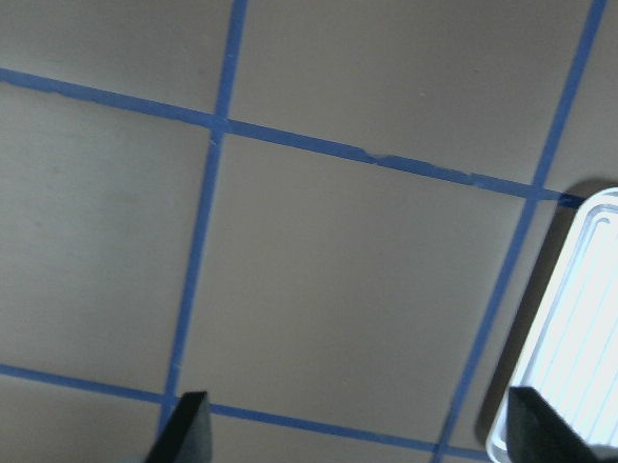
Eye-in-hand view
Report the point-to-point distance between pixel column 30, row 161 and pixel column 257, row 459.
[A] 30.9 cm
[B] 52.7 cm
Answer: A
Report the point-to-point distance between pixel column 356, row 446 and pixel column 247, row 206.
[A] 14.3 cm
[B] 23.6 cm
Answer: B
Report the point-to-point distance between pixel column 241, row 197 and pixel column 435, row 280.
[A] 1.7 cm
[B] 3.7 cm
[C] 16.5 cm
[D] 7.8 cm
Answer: C
